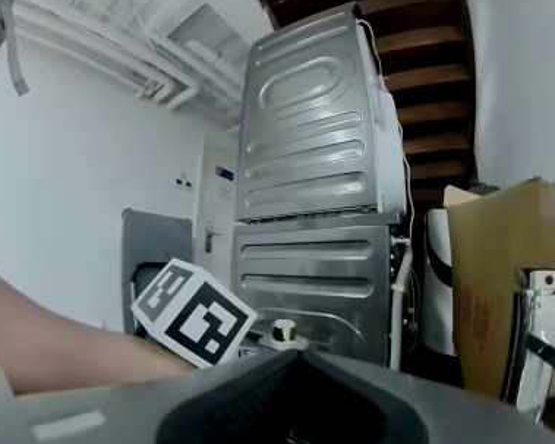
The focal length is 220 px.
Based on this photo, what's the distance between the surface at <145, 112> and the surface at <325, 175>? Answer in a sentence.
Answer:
The distance from the surface at <145, 112> to the surface at <325, 175> is 212.2 centimeters.
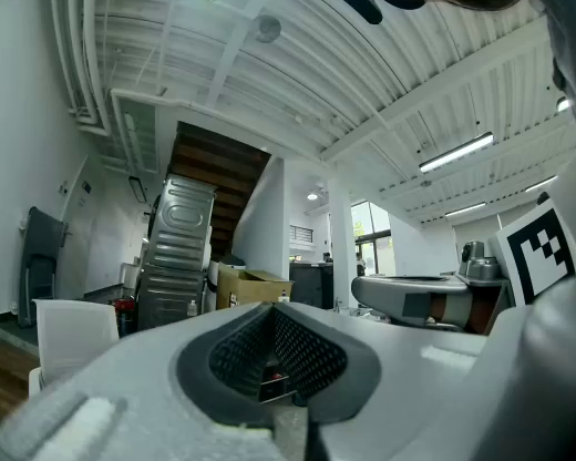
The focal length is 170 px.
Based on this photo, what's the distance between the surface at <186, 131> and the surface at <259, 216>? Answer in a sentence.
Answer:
The distance from the surface at <186, 131> to the surface at <259, 216> is 148.1 centimeters.
